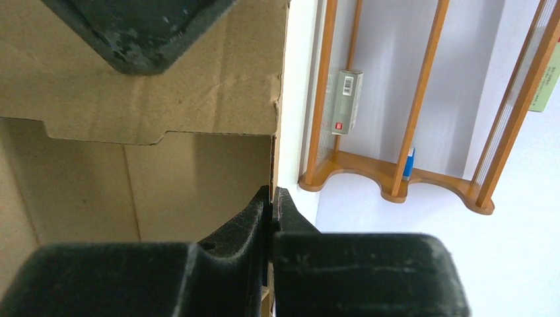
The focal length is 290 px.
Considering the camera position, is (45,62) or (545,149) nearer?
(45,62)

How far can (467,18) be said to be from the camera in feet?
1.560

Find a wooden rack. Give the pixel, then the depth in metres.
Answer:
[396, 177], 0.454 metres

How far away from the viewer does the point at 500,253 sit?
0.568m

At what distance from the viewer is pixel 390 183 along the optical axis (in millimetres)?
493

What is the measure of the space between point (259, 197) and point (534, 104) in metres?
0.475

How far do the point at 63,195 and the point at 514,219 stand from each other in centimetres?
68.4

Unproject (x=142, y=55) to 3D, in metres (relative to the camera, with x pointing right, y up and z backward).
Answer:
(-0.032, 0.023, -0.064)

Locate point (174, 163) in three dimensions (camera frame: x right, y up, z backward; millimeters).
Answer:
(-67, -4, -173)

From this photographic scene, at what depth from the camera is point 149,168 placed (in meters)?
0.173

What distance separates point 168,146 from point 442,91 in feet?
1.683

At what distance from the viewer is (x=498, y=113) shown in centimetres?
47.5

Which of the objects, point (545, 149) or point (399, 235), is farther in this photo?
point (545, 149)

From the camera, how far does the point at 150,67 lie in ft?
0.229

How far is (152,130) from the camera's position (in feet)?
0.244

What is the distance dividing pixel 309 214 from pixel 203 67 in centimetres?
57.5

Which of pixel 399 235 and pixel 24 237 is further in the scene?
pixel 24 237

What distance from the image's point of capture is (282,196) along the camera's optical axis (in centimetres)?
12.1
